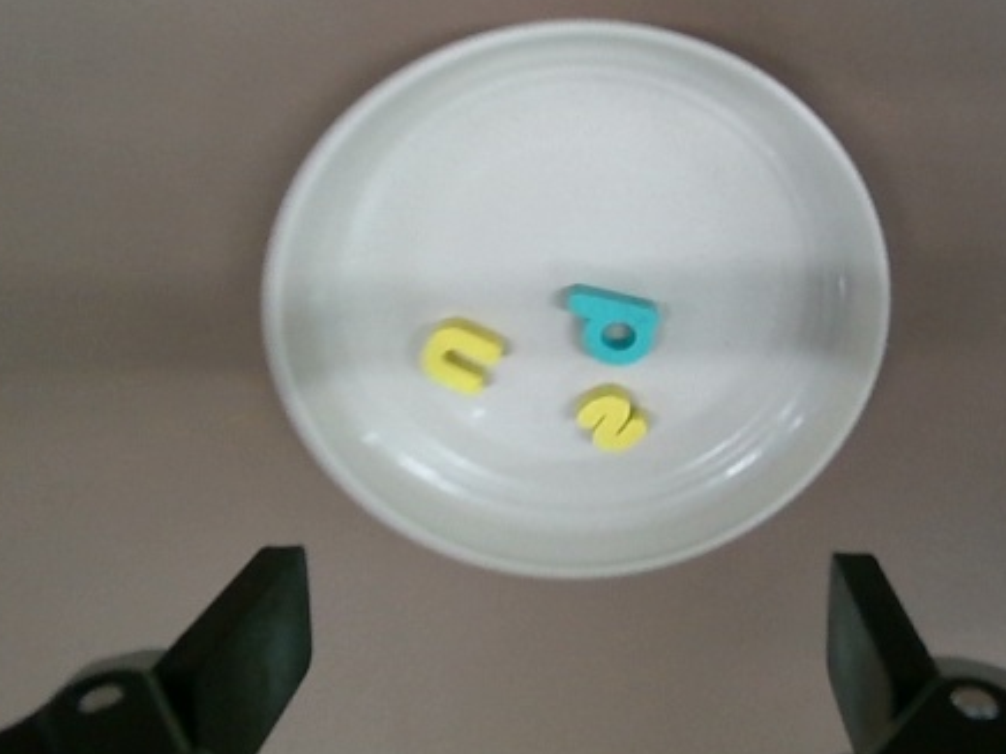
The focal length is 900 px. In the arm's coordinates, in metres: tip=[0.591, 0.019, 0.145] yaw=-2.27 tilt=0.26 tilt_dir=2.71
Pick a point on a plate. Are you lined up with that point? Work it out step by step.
Plate: at (541, 162)
Where the gripper would land: (568, 270)
Offset right in the picture ≈ -0.007 m
Offset up in the picture ≈ 0.037 m
Picture right, in the arm's axes = (cos(yaw), sin(yaw)) = (cos(-2.27), sin(-2.27)) = (-0.644, -0.765)
Picture up, in the arm's axes = (-sin(yaw), cos(yaw)) = (0.765, -0.644)
Move = offset right · picture right + offset up · picture up = -0.007 · (-0.644, -0.765) + 0.037 · (0.765, -0.644) = (0.033, -0.018) m
Target = tip + move = (0.591, 0.019) + (0.033, -0.018) = (0.624, 0.001) m
Distance to move = √(0.033² + (-0.018)²) = 0.038 m
Lined up (within 0.02 m)? 0.038 ≥ 0.02, so no
